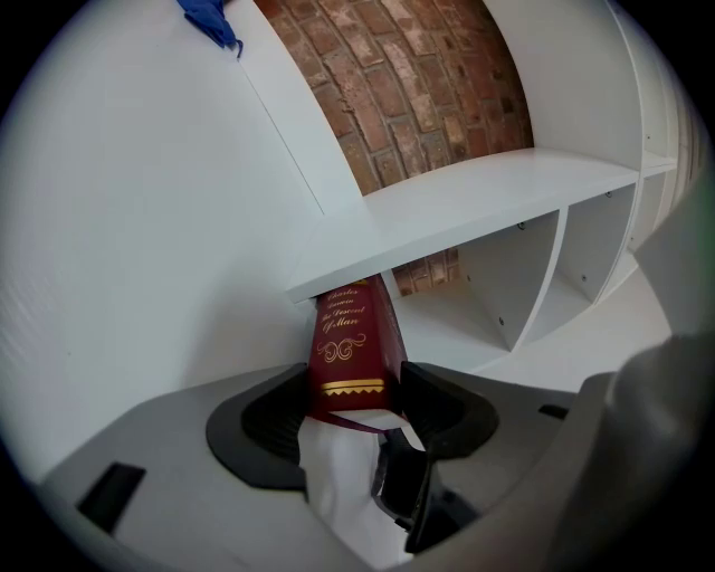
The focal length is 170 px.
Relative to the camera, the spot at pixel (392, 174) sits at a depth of thirty-one centimetres.
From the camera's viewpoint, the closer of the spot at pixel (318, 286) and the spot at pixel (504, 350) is the spot at pixel (318, 286).
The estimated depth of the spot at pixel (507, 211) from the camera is eight centimetres.
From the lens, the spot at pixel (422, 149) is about twenty-seven centimetres away.
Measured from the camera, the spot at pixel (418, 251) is ten centimetres away.
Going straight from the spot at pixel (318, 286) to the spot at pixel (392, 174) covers thirty-one centimetres.
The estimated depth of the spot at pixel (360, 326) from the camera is nine centimetres.
